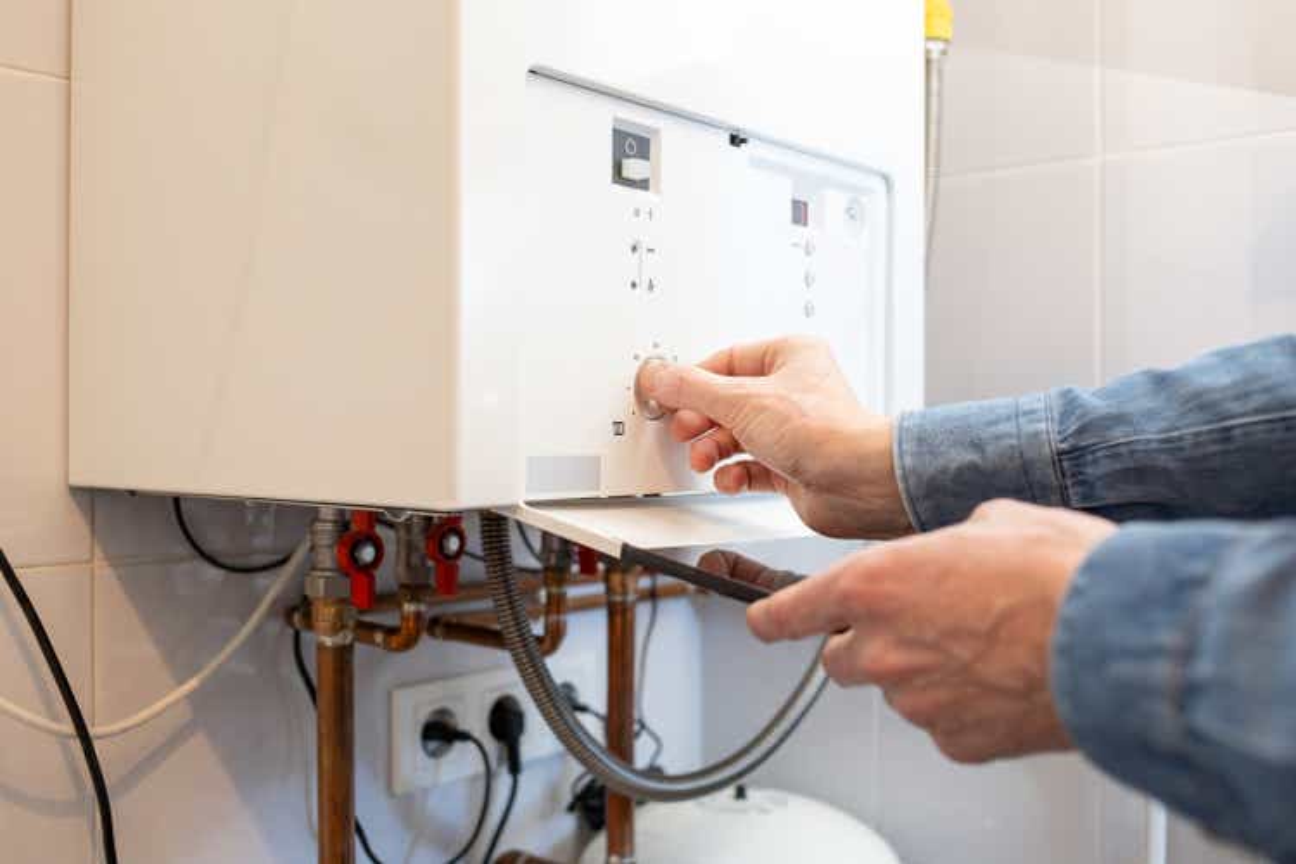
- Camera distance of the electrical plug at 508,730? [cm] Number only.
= 120.5
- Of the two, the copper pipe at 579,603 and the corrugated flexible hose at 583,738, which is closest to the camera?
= corrugated flexible hose
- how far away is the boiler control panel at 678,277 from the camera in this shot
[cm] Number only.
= 93.3
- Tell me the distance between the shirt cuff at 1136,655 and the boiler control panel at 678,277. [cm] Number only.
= 35.4
